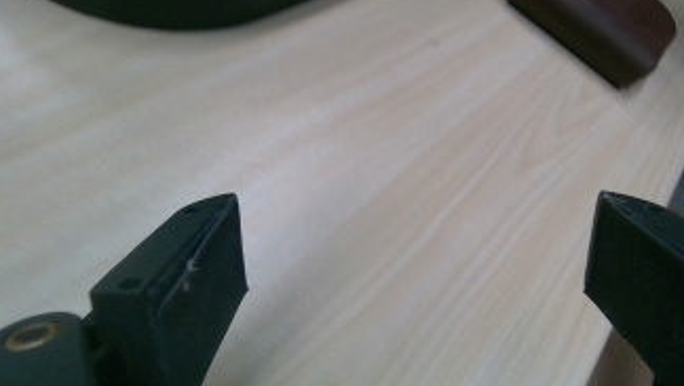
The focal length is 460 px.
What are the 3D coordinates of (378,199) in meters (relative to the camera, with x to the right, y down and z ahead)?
(0.015, 0.002, 0.182)

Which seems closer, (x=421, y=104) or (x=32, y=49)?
(x=32, y=49)

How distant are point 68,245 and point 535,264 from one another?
0.171 metres

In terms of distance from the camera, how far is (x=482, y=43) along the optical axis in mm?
255

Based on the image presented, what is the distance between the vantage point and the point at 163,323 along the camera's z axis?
2.67 inches

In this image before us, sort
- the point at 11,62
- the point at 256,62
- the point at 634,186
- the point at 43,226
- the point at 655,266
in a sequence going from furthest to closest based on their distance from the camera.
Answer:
the point at 634,186 → the point at 256,62 → the point at 11,62 → the point at 43,226 → the point at 655,266

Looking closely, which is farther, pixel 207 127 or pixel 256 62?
pixel 256 62

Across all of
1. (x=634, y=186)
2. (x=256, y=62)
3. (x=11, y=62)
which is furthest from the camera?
(x=634, y=186)

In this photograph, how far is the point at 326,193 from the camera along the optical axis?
0.577ft

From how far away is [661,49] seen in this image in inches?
10.46

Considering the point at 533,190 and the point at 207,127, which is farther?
the point at 533,190

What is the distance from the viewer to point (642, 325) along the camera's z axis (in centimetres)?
7.8

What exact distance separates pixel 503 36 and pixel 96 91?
8.49 inches

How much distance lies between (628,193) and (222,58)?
0.695 ft

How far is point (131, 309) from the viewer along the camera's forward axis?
6.5cm

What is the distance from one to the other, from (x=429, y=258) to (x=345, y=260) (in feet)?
0.113

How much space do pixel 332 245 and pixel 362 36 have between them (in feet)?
0.373

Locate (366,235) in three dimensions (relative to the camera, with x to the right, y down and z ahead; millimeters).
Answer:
(9, 16, 172)

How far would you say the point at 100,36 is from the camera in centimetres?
17.9

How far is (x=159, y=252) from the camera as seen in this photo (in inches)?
3.00

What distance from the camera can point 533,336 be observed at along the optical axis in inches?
6.79

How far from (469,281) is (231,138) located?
0.107m

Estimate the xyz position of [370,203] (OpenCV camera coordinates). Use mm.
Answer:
(11, 4, 180)
